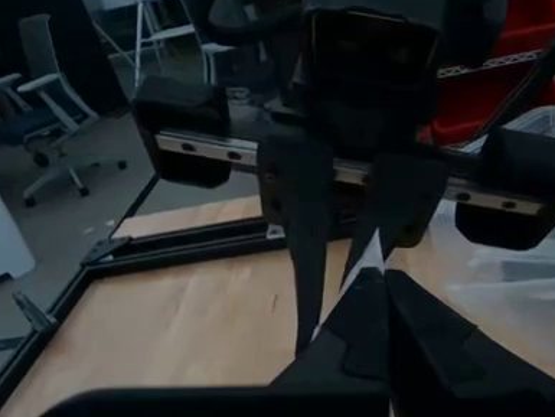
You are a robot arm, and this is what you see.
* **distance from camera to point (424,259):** 0.578 meters
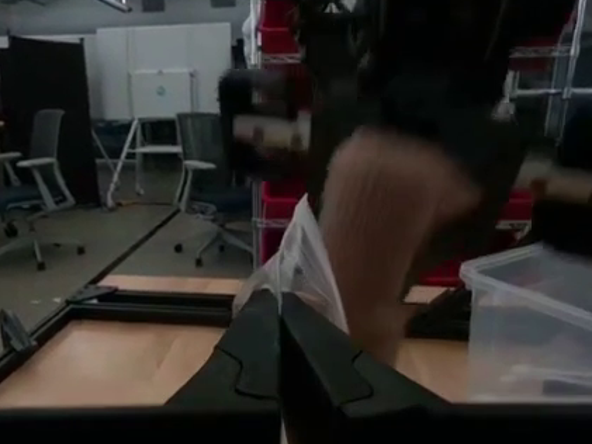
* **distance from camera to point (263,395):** 0.060 meters
